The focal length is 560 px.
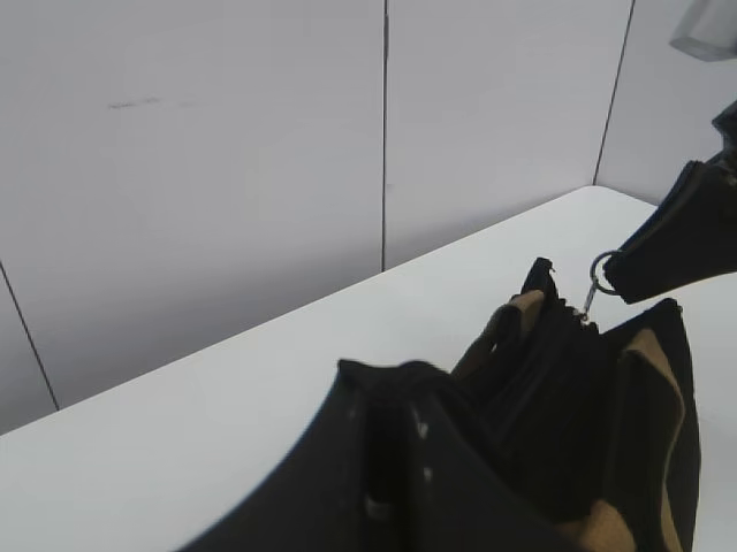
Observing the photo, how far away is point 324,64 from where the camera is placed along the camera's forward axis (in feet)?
1.749

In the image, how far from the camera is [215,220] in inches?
21.40

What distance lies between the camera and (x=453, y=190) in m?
0.701

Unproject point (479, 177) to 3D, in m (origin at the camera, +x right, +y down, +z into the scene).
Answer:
(0.140, -0.100, 0.714)

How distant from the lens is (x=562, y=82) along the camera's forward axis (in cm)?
71.3

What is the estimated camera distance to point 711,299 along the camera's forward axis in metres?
0.566

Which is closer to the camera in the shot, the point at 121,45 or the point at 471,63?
the point at 121,45

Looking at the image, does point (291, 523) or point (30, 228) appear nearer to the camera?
point (291, 523)

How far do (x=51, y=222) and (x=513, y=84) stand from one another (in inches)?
19.94

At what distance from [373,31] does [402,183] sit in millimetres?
173

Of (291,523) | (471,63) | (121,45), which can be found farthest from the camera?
(471,63)

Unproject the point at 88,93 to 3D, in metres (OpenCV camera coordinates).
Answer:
(-0.217, -0.127, 0.442)

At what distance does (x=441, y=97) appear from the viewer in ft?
2.045

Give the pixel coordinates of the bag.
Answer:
(553, 390)

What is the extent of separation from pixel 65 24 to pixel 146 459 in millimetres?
326

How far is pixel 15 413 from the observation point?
52.4cm

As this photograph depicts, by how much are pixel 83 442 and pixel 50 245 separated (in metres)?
0.162

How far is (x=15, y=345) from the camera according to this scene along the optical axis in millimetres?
496
